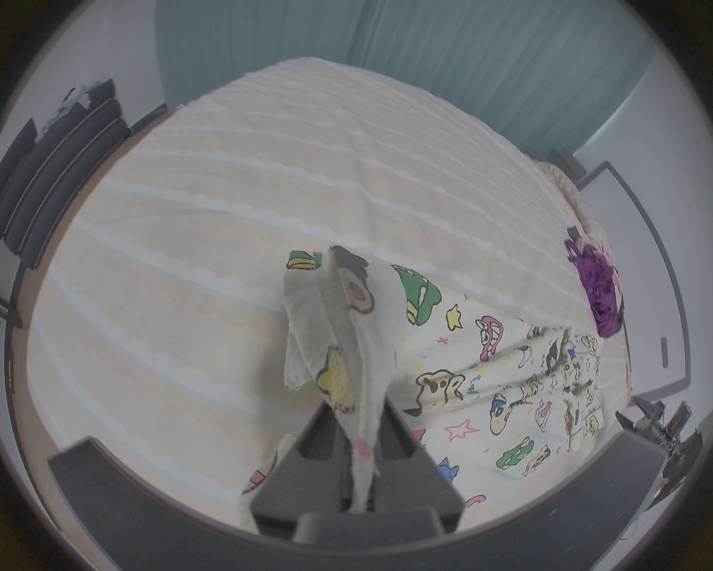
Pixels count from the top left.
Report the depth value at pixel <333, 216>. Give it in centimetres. Approx. 18.9cm
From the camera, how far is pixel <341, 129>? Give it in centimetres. Approx. 26.8cm
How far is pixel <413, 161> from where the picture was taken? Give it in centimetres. Approx. 27.9cm
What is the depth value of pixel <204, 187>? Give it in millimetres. Approx. 165mm
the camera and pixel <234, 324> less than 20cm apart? Yep
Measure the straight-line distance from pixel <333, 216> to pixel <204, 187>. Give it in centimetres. Approx. 15.2cm
